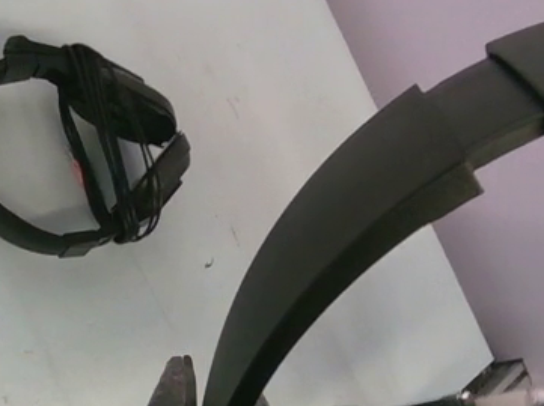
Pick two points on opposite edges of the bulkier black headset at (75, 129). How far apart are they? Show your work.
Real size ~ 15.8 cm
Edge pixels: (9, 241), (115, 63)
Size in the image = sqrt((115 - 9)**2 + (241 - 63)**2) = 207 px
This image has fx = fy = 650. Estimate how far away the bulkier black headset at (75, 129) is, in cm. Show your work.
Depth = focal length * real size / size in the image = 650 * 15.8 / 207 = 49.6 cm
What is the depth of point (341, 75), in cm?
79.4
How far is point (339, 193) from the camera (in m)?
0.078
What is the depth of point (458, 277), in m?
0.870
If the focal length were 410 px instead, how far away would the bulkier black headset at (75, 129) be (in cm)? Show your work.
Depth = focal length * real size / size in the image = 410 * 15.8 / 207 = 31.3 cm
